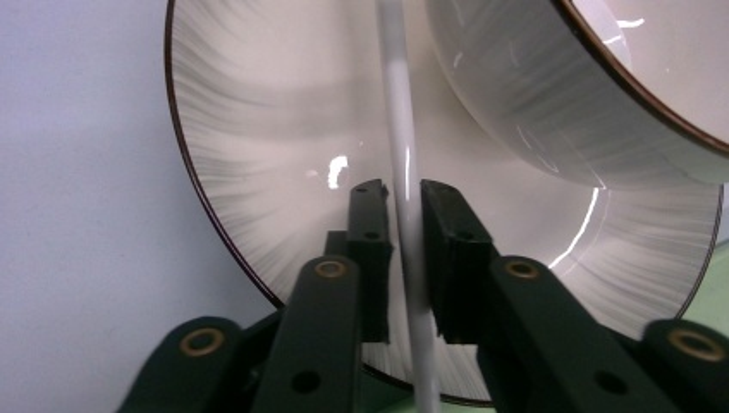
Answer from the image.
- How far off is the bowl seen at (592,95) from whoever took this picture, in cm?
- Looks like 6.6 cm.
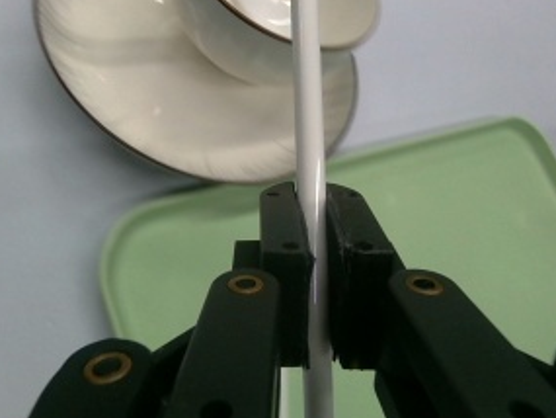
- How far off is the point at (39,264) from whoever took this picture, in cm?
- Looks like 18.5 cm.
